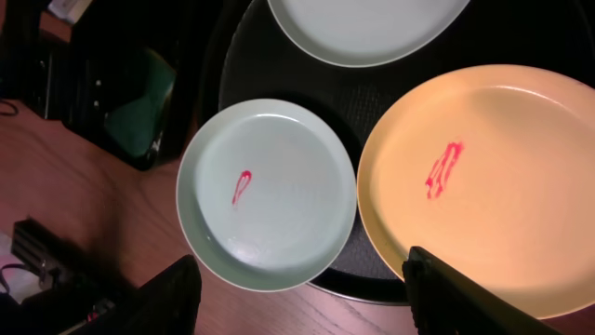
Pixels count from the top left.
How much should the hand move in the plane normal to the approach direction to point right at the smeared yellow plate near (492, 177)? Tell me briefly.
It's 15.2cm to the right and 3.3cm down.
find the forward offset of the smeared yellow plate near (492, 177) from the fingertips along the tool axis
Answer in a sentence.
The approach depth from the fingertips to the smeared yellow plate near (492, 177) is about 13.7cm.
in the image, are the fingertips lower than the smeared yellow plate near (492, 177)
Yes.
